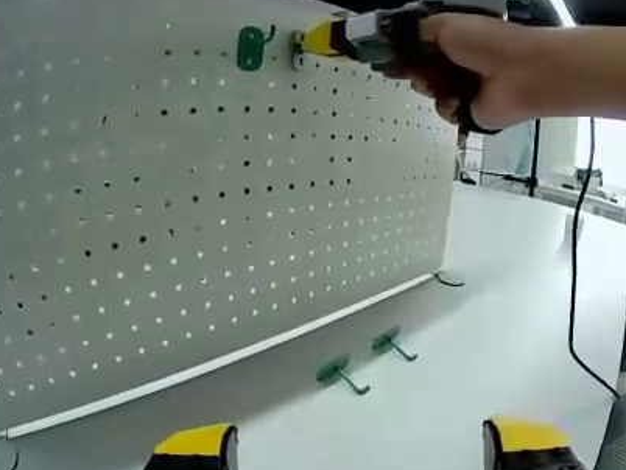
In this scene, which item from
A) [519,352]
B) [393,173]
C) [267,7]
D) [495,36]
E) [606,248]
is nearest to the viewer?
[495,36]

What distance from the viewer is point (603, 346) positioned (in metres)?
0.309

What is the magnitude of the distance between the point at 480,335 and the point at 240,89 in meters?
0.397

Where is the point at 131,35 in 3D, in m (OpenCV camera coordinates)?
(-0.152, -0.165, 0.201)

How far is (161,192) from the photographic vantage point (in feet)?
0.847

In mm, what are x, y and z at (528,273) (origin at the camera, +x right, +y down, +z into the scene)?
(442, 69, 571)

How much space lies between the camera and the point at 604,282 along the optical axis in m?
0.512

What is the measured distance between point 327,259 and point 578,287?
1.734ft

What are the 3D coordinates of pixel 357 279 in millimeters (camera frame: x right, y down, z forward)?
(59, 59, 435)

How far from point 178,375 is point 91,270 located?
0.143m

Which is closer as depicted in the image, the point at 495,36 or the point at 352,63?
the point at 495,36

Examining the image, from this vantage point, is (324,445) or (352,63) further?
(352,63)

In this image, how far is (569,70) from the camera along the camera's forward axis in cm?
12.8

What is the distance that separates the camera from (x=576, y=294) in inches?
18.35

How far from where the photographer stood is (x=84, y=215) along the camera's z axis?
21.9cm

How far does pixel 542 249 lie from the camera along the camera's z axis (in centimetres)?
71.5

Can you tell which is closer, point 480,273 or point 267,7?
point 267,7

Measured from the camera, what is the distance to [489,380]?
0.289 m

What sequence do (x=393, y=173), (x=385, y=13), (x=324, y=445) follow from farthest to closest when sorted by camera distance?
(x=393, y=173) → (x=324, y=445) → (x=385, y=13)

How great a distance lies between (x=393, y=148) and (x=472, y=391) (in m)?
0.310

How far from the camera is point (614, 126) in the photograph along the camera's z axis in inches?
130.93

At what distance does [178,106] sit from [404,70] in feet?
0.620

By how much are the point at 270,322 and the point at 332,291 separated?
0.304ft
